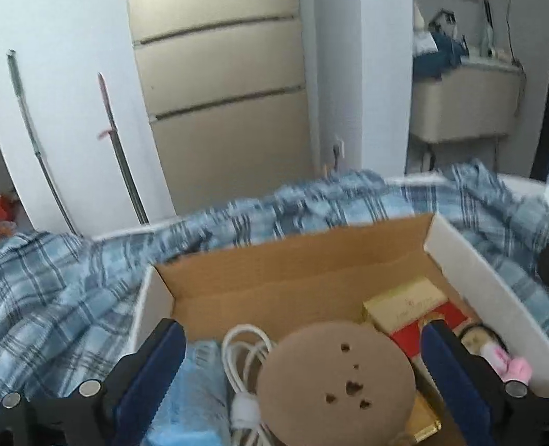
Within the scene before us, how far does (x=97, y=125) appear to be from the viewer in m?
1.287

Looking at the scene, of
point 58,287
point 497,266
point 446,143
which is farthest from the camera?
point 446,143

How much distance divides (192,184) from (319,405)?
39.51 inches

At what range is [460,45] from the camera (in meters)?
1.053

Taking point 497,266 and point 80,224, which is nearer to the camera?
point 497,266

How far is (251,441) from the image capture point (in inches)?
5.50

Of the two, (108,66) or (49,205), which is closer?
(108,66)

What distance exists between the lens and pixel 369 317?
19.5 centimetres

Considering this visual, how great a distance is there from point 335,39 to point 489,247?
4.083 feet

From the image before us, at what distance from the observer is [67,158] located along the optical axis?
1317 millimetres

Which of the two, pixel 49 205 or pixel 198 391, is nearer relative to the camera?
pixel 198 391

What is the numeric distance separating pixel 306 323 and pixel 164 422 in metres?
0.121

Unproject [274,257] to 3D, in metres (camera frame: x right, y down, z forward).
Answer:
(0.000, 0.027, 0.245)

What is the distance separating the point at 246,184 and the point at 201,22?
57.7 cm

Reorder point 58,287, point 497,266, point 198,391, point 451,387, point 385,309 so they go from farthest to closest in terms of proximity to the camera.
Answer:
1. point 58,287
2. point 497,266
3. point 385,309
4. point 198,391
5. point 451,387

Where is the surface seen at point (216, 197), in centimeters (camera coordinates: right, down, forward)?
(-20.7, -9.2, 111.4)

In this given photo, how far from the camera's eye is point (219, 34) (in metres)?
0.821

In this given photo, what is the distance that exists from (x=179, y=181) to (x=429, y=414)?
40.51 inches

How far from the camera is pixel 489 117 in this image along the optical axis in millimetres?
1299

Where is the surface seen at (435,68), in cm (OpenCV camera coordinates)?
(64.4, -64.4, 107.3)

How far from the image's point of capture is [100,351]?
0.208 metres

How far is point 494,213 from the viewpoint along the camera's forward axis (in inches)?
9.73

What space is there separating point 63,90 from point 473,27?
7.568 ft
